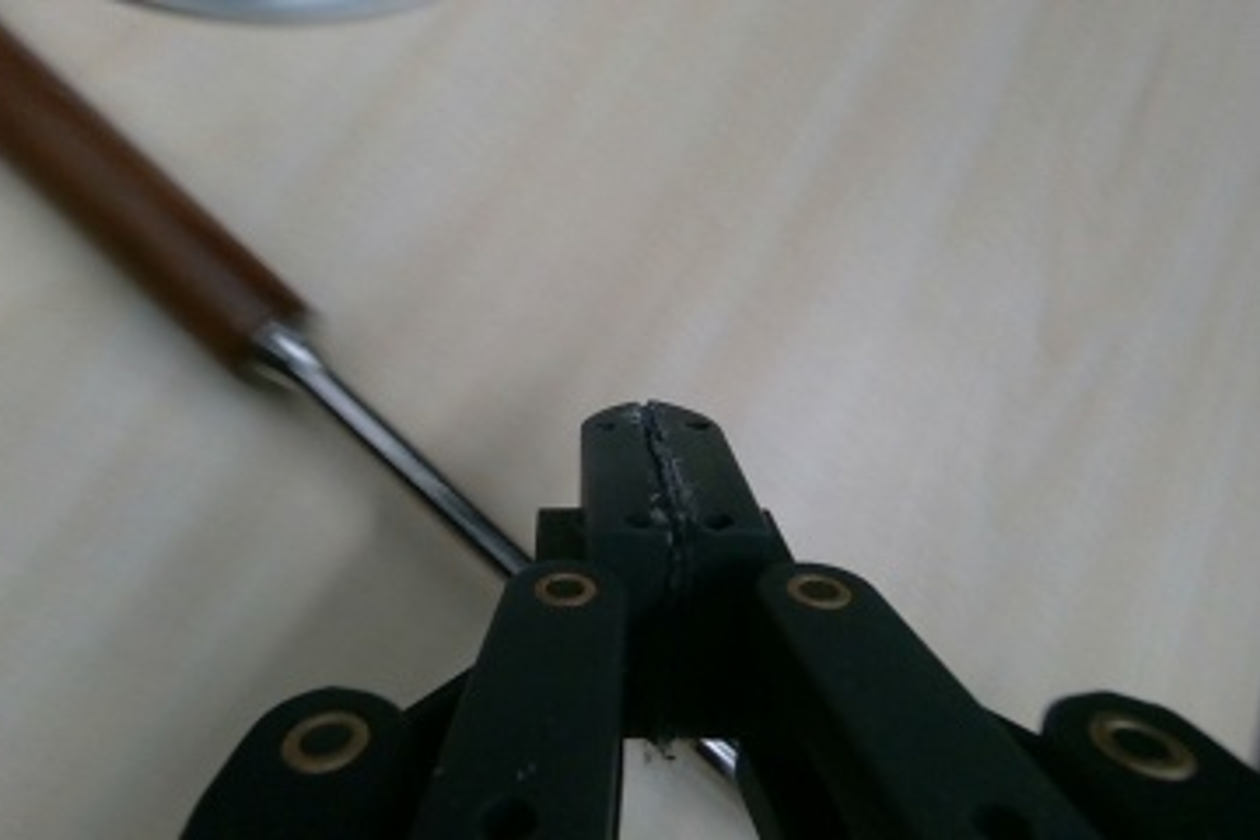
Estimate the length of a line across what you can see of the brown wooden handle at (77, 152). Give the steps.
Physical size ≈ 1.6 cm
Opposite edges: (47, 187), (106, 122)
Apparent size = sqrt((106 - 47)^2 + (187 - 122)^2) = 88 px
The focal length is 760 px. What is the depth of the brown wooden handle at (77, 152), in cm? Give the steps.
Depth = focal length * physical size / apparent size = 760 * 1.6 / 88 = 13.8 cm
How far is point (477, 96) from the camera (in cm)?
16.1
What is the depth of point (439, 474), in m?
0.136
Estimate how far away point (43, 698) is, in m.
0.116
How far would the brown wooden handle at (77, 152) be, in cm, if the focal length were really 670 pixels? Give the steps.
Depth = focal length * physical size / apparent size = 670 * 1.6 / 88 = 12.2 cm
